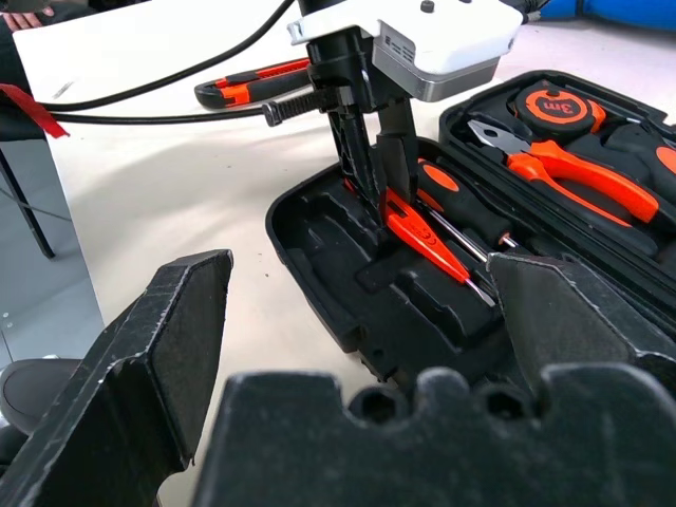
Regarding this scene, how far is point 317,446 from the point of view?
0.044 meters

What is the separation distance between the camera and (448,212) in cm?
25.9

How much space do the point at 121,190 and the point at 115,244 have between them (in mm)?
55

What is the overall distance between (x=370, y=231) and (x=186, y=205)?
13.8 centimetres

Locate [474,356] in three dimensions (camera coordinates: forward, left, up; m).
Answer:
(0.207, -0.069, -0.052)

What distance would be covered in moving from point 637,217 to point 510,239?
0.267 ft

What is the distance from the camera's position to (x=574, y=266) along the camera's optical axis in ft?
0.247

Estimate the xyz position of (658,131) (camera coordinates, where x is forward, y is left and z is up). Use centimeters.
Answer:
(29.1, -22.4, 8.3)

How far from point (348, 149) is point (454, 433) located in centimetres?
20.7

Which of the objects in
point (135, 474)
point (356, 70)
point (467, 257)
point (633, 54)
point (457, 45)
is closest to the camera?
point (135, 474)

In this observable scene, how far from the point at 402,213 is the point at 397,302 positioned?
5.6cm

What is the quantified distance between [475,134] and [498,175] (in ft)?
0.166

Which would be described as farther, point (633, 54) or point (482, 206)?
point (633, 54)

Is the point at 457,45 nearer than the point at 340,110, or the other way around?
the point at 457,45

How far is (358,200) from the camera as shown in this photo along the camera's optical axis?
0.266m

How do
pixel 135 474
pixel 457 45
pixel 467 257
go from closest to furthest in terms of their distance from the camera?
pixel 135 474
pixel 457 45
pixel 467 257

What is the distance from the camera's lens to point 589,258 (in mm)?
226

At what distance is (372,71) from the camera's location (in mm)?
194

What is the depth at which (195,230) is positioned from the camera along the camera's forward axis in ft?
0.943

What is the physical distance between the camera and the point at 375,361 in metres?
0.202

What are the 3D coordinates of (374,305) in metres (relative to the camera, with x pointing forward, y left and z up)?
(0.227, -0.022, -0.029)

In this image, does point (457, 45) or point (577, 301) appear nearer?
point (577, 301)

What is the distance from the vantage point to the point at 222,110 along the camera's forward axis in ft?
1.250
